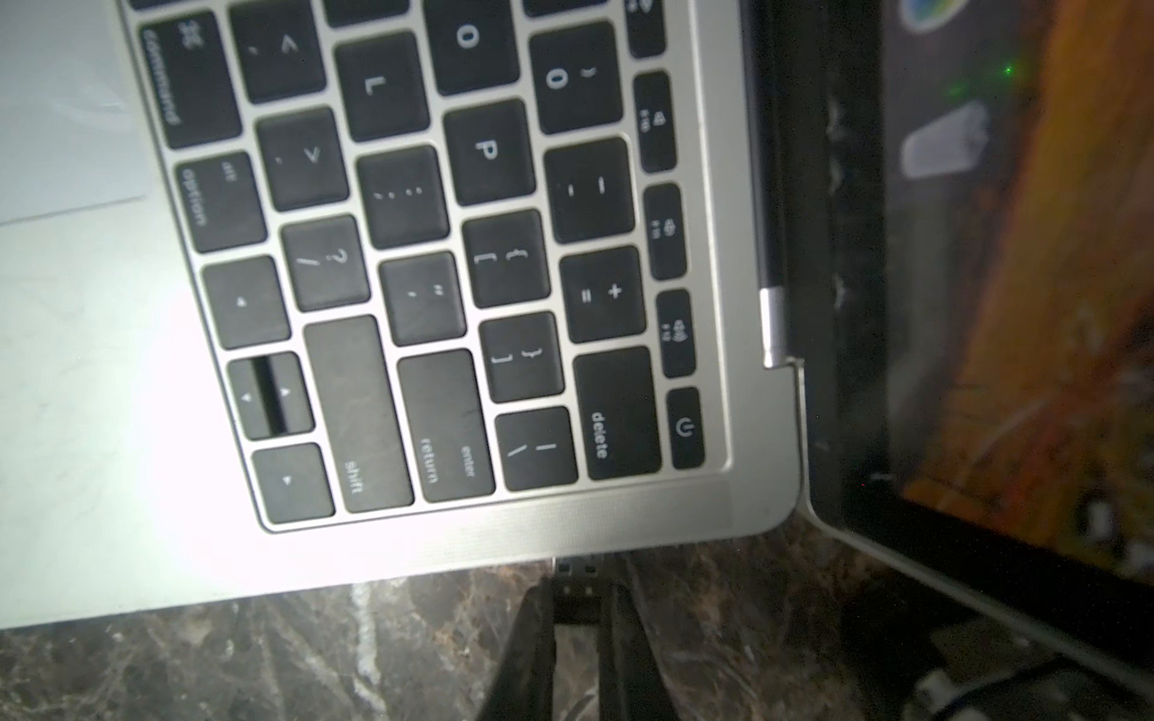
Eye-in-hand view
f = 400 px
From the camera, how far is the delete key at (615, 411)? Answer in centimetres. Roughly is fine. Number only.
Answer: 8
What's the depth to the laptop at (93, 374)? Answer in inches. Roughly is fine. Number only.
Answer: 3
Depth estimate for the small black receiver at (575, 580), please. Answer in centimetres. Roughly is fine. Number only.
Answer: 9
